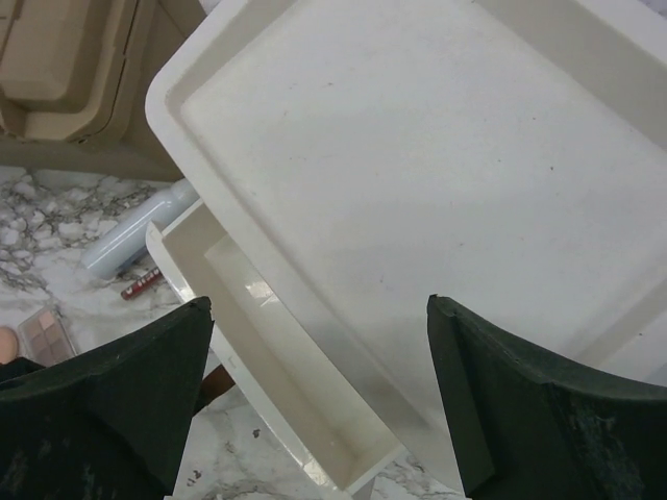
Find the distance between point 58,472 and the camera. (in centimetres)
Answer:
~6.8cm
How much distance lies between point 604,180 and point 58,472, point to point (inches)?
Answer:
~8.7in
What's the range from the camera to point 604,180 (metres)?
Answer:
~0.189m
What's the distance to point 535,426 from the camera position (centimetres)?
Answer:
~7.0cm
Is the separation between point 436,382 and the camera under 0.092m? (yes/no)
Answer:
no
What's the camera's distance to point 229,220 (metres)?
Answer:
~0.212m
